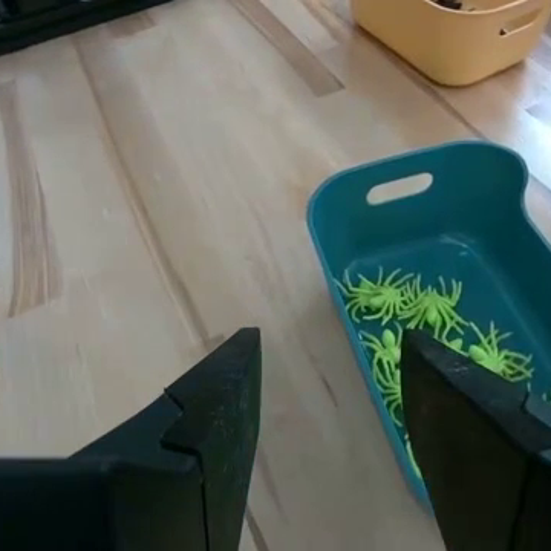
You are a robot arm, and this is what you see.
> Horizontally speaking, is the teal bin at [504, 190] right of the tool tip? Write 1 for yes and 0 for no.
1
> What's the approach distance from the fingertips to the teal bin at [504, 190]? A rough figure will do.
0.14 metres in the pointing direction.
